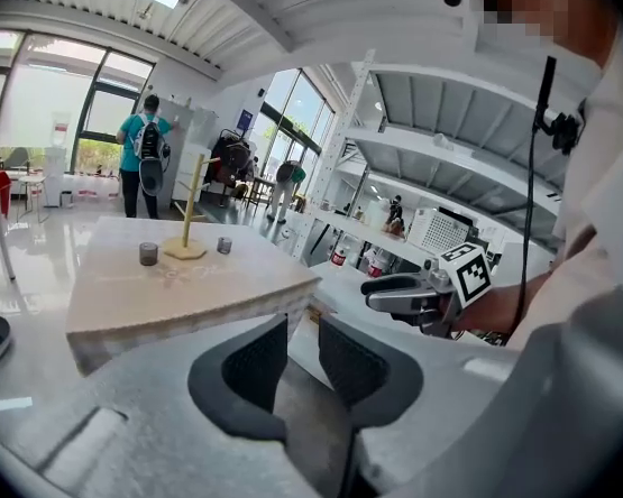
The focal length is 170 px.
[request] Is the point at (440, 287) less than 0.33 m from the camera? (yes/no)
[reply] Yes.
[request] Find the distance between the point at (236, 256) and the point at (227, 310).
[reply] 0.28 m.
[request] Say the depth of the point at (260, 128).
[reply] 3.57 m.
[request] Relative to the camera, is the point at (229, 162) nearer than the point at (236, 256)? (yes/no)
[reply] No.
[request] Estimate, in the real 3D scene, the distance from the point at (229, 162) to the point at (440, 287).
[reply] 3.49 m.
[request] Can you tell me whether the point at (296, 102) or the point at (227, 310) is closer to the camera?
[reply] The point at (227, 310).
